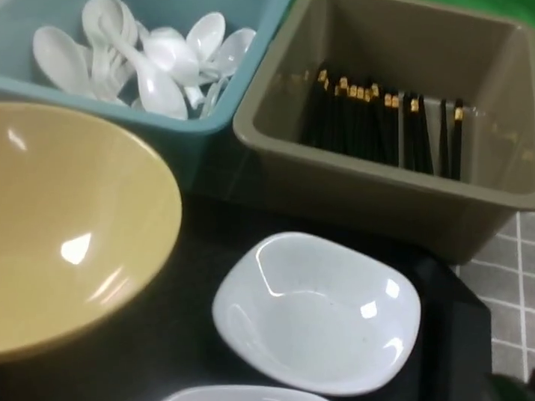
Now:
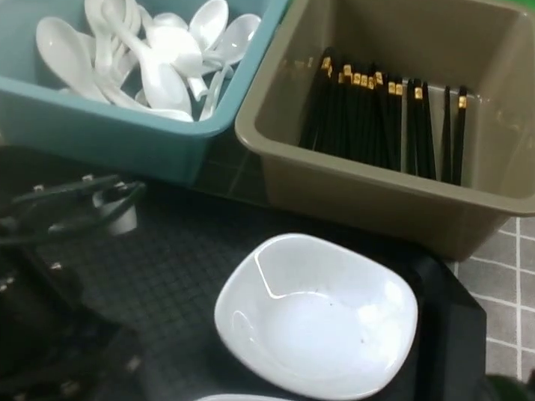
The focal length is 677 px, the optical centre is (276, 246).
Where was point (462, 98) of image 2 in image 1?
[458, 110]
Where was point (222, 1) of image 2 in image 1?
[219, 15]
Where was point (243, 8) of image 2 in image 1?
[239, 22]
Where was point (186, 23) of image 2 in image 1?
[183, 36]
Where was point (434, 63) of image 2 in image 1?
[429, 75]
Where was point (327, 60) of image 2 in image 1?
[323, 73]
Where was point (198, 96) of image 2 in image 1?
[195, 104]
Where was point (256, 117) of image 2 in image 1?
[254, 115]
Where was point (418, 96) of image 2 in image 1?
[414, 109]
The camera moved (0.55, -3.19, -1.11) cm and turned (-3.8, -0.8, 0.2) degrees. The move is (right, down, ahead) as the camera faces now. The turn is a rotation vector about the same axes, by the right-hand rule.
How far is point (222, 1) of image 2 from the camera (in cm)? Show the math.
Match in image 1: (219, 15)
Lens distortion: small
Corrected for the turn = (219, 15) rotated by (3.8, 0.8, -0.2) degrees = (226, -36)
Shift in y = -36 − 1 = -37 px
Pixels from centre = -36 − 246 = -282 px
Depth = (focal length × move down − pixels from centre × move ahead) ÷ shift = (677 × (-3.19) − (-282) × (-1.11)) ÷ (-37) = (-2159.63 − 313.02) ÷ (-37) = -2472.65 ÷ (-37) = 66.8 cm
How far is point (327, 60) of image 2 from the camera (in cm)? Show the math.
Match in image 1: (323, 73)
Lens distortion: small
Corrected for the turn = (323, 73) rotated by (3.8, 0.8, -0.2) degrees = (333, 24)
Shift in y = 24 − 60 = -36 px
Pixels from centre = 24 − 246 = -222 px
Depth = (focal length × move down − pixels from centre × move ahead) ÷ shift = (677 × (-3.19) − (-222) × (-1.11)) ÷ (-36) = (-2159.63 − 246.42) ÷ (-36) = -2406.05 ÷ (-36) = 66.8 cm
